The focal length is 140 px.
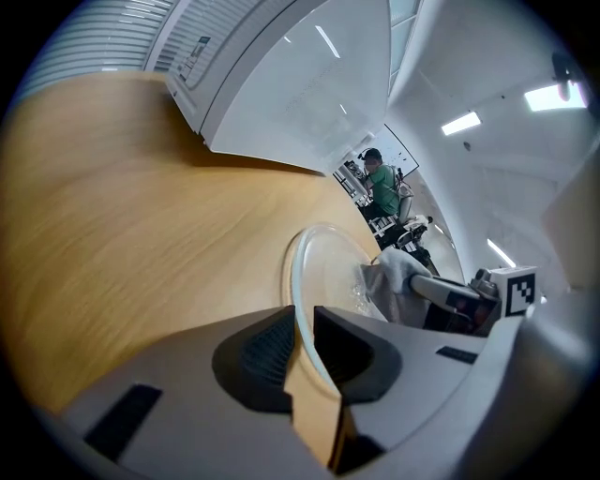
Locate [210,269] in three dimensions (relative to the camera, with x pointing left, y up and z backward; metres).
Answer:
(0.065, -0.021, -0.091)

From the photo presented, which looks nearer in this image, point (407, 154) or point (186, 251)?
point (186, 251)

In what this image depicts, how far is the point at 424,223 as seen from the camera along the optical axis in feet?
8.998

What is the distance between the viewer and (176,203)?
93mm

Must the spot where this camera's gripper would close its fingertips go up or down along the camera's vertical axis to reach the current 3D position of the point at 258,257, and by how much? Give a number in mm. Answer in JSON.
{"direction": "up", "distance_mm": 37}

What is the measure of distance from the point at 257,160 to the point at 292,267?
0.187 m

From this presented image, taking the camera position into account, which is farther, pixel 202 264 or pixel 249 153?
pixel 249 153

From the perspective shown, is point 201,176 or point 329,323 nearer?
point 329,323

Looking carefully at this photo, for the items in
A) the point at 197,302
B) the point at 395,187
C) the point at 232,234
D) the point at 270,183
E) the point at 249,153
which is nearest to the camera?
the point at 197,302

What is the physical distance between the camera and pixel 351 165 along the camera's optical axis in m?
1.430

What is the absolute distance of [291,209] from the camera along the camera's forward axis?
205mm

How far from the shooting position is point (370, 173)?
1.449 m

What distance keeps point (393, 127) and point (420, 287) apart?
4549 mm

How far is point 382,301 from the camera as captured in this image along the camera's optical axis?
21.3 cm

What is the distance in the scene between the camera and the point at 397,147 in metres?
1.883

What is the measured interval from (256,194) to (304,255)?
0.315ft

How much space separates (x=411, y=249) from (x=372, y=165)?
9.811 feet

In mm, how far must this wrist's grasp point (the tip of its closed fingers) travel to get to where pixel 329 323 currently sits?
31

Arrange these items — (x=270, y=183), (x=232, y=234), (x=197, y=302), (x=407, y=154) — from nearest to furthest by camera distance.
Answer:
(x=197, y=302) → (x=232, y=234) → (x=270, y=183) → (x=407, y=154)

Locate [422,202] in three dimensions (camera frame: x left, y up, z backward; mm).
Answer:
(-3467, 1086, -3272)

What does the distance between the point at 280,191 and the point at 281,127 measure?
9.2 cm

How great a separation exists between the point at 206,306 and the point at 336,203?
1.203 feet

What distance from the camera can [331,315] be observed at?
8.6cm

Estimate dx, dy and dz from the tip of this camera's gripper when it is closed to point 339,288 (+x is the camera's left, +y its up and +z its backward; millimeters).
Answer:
(-40, -6, -56)

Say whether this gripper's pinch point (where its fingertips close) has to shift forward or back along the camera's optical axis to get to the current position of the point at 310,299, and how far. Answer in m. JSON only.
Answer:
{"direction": "forward", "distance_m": 0.030}

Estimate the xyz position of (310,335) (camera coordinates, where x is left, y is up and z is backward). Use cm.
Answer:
(-0.9, -8.7, -11.5)

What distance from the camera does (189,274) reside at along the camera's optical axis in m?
0.079
